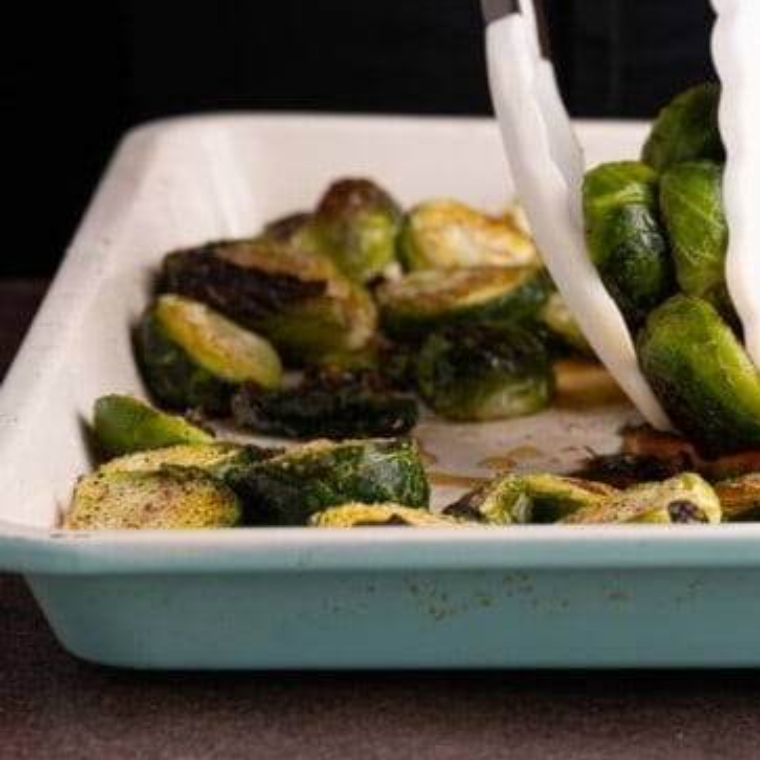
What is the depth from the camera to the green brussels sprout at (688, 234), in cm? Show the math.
Edges: (705, 161), (718, 306)
Real size across the line of sight ≈ 2.9 cm
Apparent size = √((718 - 705)² + (306 - 161)²) = 146 px
Focal length ≈ 5080 px
Depth = focal length × real size / apparent size = 5080 × 2.9 / 146 = 100.9 cm
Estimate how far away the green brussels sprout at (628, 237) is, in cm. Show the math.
Edges: (604, 164), (634, 333)
Real size across the line of sight ≈ 3.5 cm
Apparent size = √((634 - 604)² + (333 - 164)²) = 172 px
Depth = focal length × real size / apparent size = 5080 × 3.5 / 172 = 103.4 cm
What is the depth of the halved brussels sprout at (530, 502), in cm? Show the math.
Edges: (458, 498), (610, 498)
Real size across the line of sight ≈ 2.9 cm
Apparent size = 610 - 458 = 152 px
Depth = focal length × real size / apparent size = 5080 × 2.9 / 152 = 96.9 cm
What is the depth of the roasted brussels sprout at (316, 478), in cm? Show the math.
Edges: (233, 492), (425, 467)
Real size across the line of sight ≈ 3.7 cm
Apparent size = √((425 - 233)² + (492 - 467)²) = 194 px
Depth = focal length × real size / apparent size = 5080 × 3.7 / 194 = 96.9 cm
